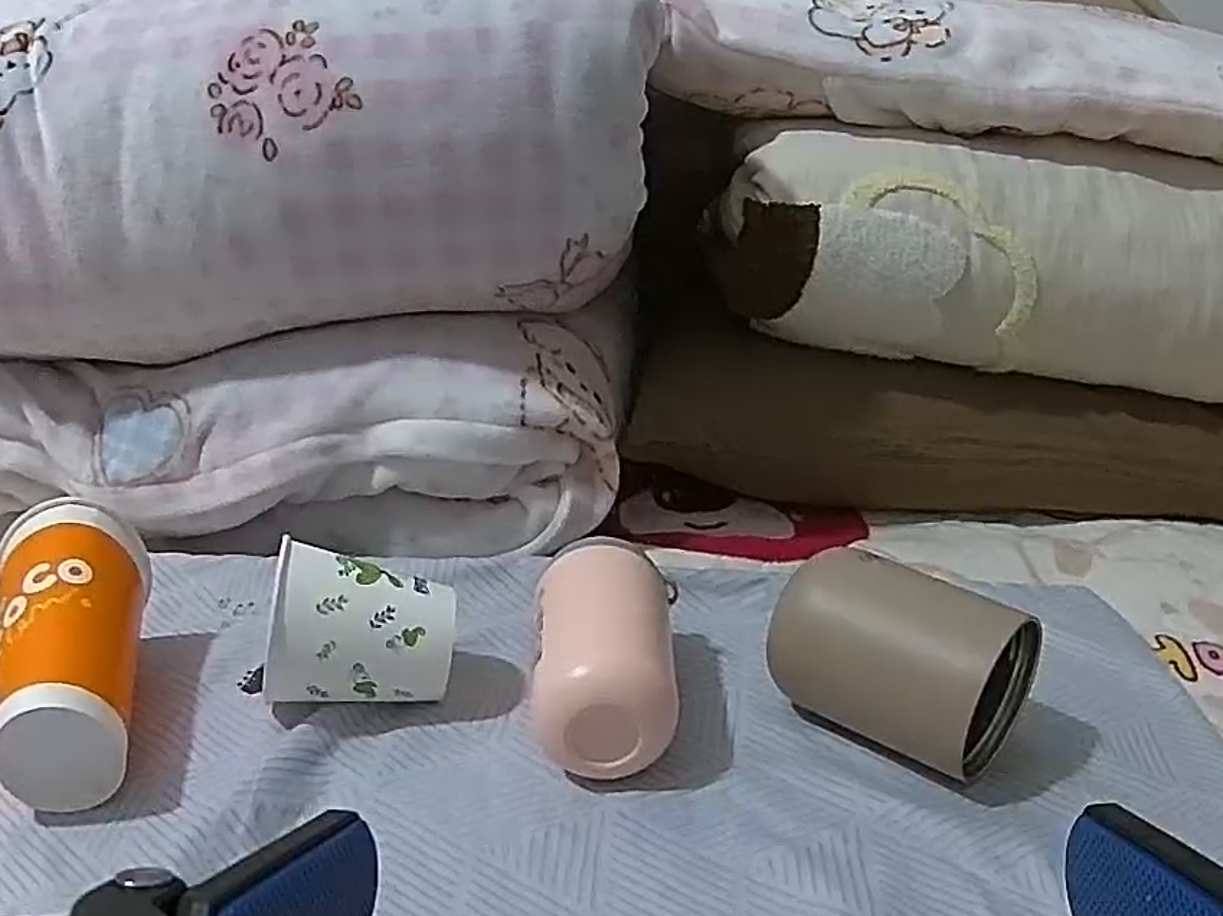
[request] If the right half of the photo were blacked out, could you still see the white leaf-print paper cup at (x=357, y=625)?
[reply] yes
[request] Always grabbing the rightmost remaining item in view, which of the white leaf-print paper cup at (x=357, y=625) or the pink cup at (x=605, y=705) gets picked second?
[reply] the white leaf-print paper cup
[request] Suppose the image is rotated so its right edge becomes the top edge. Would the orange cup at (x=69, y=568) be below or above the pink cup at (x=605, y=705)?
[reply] below
